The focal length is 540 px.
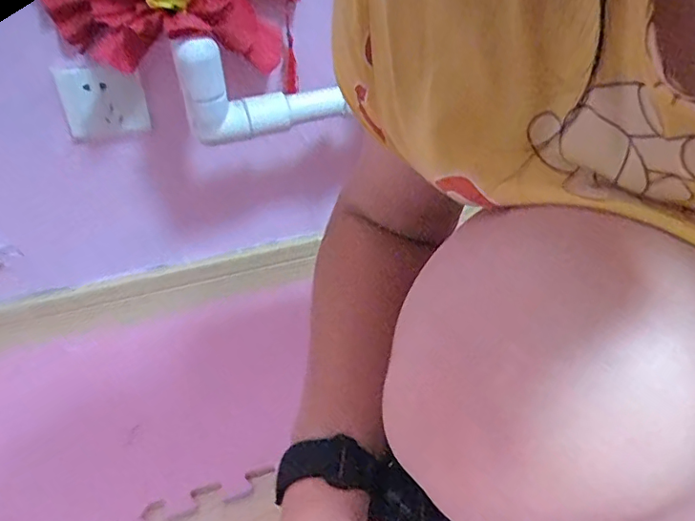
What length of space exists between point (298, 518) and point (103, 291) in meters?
0.560

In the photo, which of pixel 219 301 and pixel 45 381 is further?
pixel 219 301

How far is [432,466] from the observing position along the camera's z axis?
0.676 feet

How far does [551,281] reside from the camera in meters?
0.184

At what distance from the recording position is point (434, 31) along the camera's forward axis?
23.4 centimetres

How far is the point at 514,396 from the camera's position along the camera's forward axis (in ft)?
0.566

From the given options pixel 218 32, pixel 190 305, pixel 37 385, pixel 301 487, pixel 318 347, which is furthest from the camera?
pixel 190 305

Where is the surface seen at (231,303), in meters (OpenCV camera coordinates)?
(-0.166, 0.062, 0.776)

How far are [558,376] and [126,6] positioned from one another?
1.387ft

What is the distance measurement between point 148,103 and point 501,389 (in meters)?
0.524

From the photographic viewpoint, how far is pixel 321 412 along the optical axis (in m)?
0.366

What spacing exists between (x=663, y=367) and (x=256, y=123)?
44.8 centimetres

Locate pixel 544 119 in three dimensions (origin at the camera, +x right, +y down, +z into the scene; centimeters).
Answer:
(8.4, -6.0, 23.2)

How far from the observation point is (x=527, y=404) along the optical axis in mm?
170

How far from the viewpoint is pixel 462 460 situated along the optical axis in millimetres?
189

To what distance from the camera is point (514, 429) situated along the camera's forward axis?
17.2cm

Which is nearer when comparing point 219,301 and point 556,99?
point 556,99

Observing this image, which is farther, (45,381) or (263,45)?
(45,381)

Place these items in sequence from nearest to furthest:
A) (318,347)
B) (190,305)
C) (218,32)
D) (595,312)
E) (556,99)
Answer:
1. (595,312)
2. (556,99)
3. (318,347)
4. (218,32)
5. (190,305)

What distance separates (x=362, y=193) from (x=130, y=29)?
25.4cm

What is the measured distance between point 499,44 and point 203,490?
52.2 cm

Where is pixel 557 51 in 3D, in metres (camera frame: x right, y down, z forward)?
(0.086, -0.086, 0.223)

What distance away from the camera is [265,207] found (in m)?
0.778
